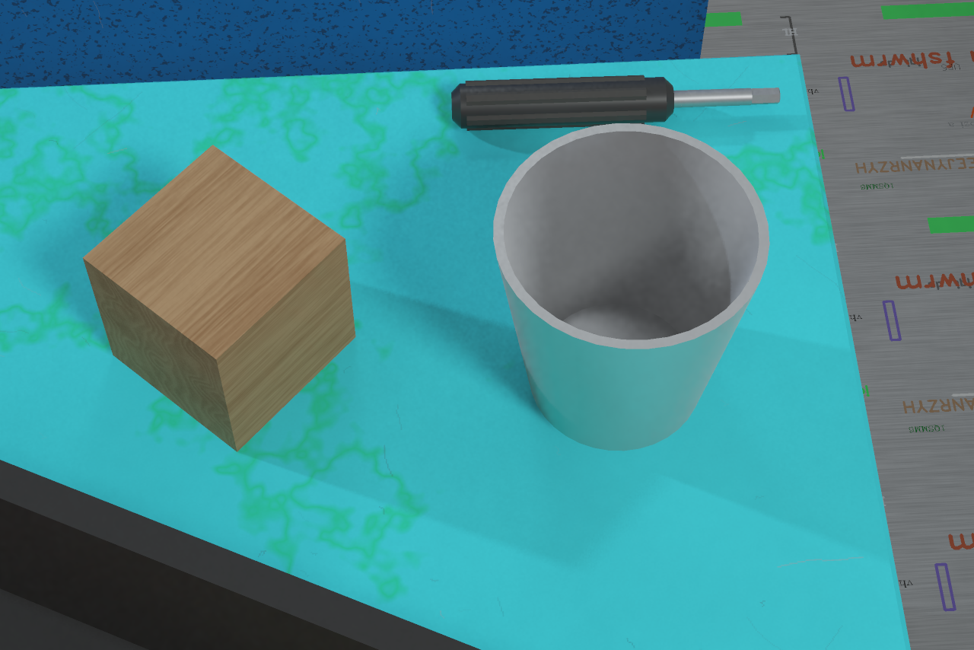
The estimated depth of the block at pixel (224, 295) from the camera is 57.3 cm.
The camera's distance to the spot at pixel (928, 121) is greater than its distance to the screwdriver at pixel (585, 101) by 117.1 cm.
The cup at pixel (626, 274) appears at a camera distance of 62.2 cm.
Seen from the camera, the spot at pixel (264, 224) lies at a depth of 58.6 cm.
